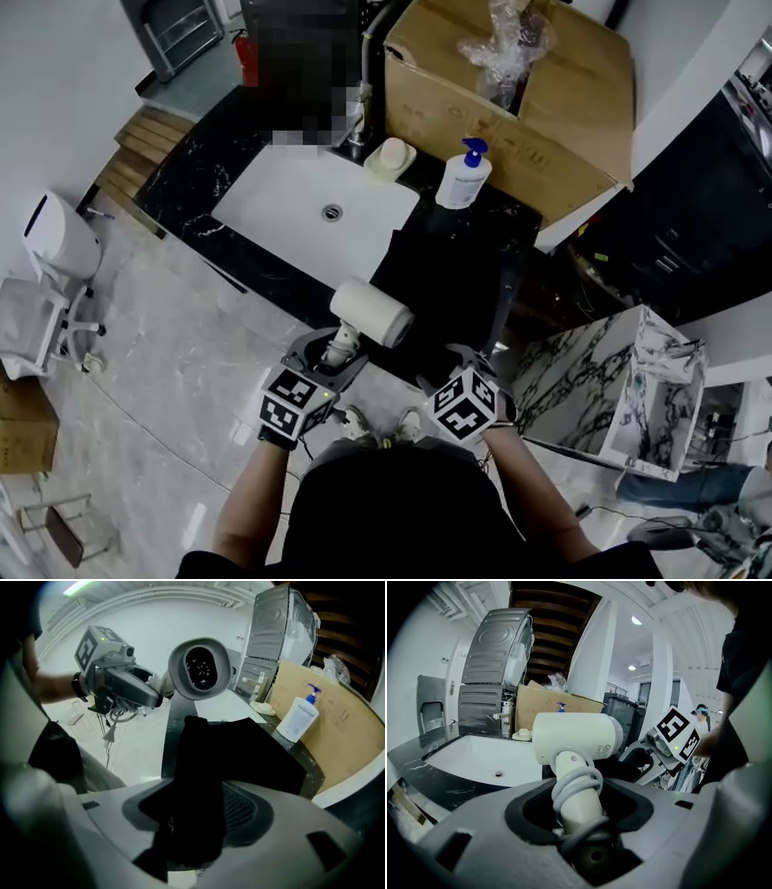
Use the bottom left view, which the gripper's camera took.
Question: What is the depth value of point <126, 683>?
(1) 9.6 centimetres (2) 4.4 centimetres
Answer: (1)

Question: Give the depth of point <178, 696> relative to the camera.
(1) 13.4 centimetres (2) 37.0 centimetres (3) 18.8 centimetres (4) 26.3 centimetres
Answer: (2)

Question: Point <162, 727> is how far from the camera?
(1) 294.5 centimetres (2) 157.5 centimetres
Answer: (2)

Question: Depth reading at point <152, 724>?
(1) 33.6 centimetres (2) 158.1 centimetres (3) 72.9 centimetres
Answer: (2)

